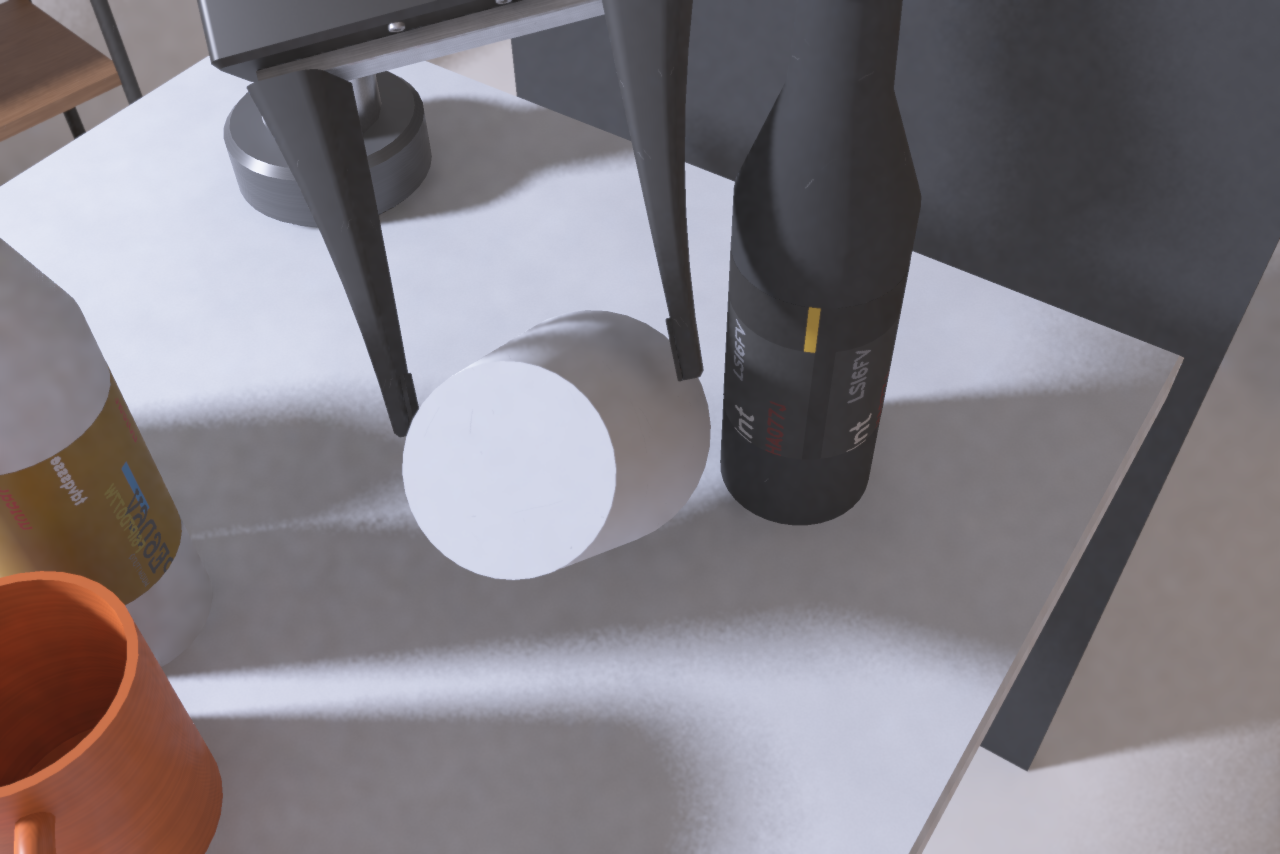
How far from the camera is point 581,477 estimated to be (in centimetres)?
33.8

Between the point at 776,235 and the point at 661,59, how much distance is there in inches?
2.51

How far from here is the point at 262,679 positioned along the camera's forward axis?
0.45 meters

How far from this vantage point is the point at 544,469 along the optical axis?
34.0 cm

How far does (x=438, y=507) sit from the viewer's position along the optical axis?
0.35 m

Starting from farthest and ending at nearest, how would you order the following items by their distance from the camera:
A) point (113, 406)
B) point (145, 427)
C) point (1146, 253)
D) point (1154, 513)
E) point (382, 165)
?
1. point (1154, 513)
2. point (1146, 253)
3. point (382, 165)
4. point (145, 427)
5. point (113, 406)

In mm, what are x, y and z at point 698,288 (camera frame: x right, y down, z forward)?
(27, -64, 578)

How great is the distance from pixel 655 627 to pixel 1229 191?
0.47 m

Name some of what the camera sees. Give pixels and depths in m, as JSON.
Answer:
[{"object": "cup", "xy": [556, 447], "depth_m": 0.338}]

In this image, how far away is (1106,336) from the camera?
0.55 meters

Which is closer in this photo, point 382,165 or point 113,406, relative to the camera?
point 113,406

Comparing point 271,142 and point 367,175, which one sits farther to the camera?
point 271,142

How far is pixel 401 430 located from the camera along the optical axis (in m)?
0.40

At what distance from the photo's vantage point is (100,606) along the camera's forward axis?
14.61 inches

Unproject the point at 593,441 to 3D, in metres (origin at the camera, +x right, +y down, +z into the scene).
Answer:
(-0.012, 0.004, 0.337)

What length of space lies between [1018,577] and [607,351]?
0.19m

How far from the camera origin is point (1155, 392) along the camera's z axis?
53.0 centimetres

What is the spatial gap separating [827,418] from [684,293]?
0.294ft
